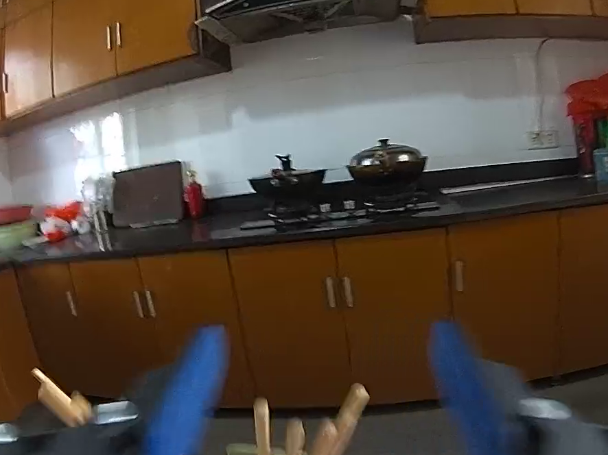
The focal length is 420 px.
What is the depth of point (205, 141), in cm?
199.5
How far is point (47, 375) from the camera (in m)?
1.68
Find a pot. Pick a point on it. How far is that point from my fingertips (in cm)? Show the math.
Where the fingertips would meet: pixel (332, 336), depth ≈ 12.9 cm
Pot: pixel (388, 166), depth ≈ 154.1 cm
Ahead = object depth - fingertip depth = 154.1 - 12.9 = 141.2 cm
Right of the fingertips ≈ 22.0 cm
Down from the fingertips ≈ -23.2 cm
Distance = √(ahead² + right² + down²) = √(141.2² + 22.0² + (-23.2)²) = 144.8 cm
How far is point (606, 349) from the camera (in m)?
1.37
